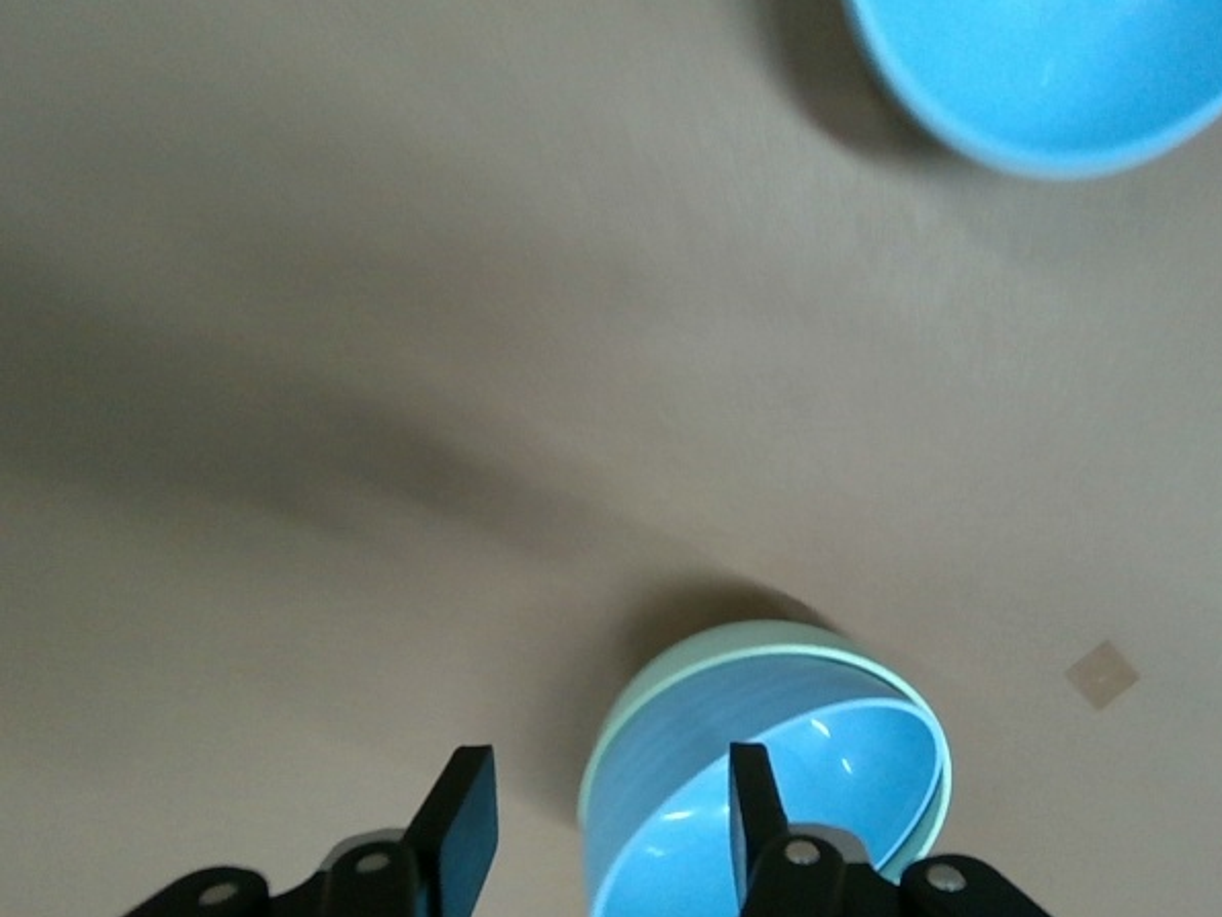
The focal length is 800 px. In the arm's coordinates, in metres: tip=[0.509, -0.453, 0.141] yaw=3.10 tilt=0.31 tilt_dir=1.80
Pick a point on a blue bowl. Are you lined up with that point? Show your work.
Blue bowl: at (1050, 81)
Spot straight below the gripper: (600, 507)
Gap right in the picture ≈ 0.141 m
Gap up in the picture ≈ 0.140 m
Picture right, in the arm's axes = (cos(yaw), sin(yaw)) = (cos(3.10), sin(3.10)) = (-0.999, 0.042)
Picture up, in the arm's axes = (-sin(yaw), cos(yaw)) = (-0.042, -0.999)
Move = gap right × picture right + gap up × picture up = 0.141 × (-0.999, 0.042) + 0.140 × (-0.042, -0.999) = (-0.147, -0.134) m
New position = tip + move = (0.509, -0.453) + (-0.147, -0.134) = (0.362, -0.587) m
Distance to move = √((-0.147)² + (-0.134)²) = 0.199 m
Lined up (within 0.02 m)? 0.199 ≥ 0.02, so no
